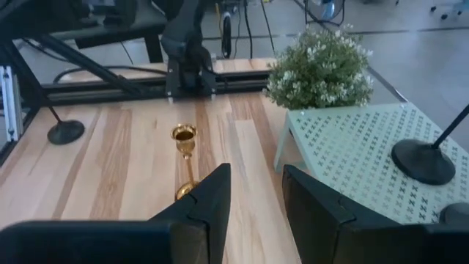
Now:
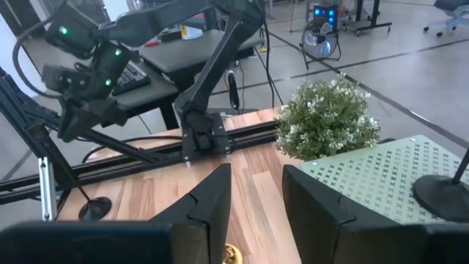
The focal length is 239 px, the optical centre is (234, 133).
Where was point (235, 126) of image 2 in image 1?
[225, 70]
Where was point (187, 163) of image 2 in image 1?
[170, 99]
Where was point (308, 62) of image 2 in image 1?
[308, 22]
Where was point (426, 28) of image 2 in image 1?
[433, 8]
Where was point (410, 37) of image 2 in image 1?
[415, 14]
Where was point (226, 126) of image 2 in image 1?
[215, 68]
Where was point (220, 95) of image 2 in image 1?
[212, 41]
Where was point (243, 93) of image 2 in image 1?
[236, 42]
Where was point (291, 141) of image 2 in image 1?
[282, 88]
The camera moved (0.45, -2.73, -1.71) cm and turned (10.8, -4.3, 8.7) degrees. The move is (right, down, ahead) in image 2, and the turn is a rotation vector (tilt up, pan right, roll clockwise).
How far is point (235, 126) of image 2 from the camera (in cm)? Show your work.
Match in image 1: (225, 70)
Lens distortion: small
Corrected for the turn = (225, 70) rotated by (-10.8, 4.3, -8.7) degrees = (237, 117)
Shift in y = 117 - 126 = -9 px, too small to triangulate
Depth ~ 73.2 cm
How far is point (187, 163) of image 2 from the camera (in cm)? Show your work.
Match in image 1: (170, 99)
Lens distortion: small
Corrected for the turn = (170, 99) rotated by (-10.8, 4.3, -8.7) degrees = (188, 153)
Shift in y = 153 - 163 = -10 px
Pixels from centre = 153 - 133 = 20 px
Depth = (focal length * move down - pixels from centre * move ahead) / shift = (239 * (-2.73) - 20 * (-1.71)) / (-10) = (-652.47 - (-34.2)) / (-10) = -618.27 / (-10) = 61.8 cm
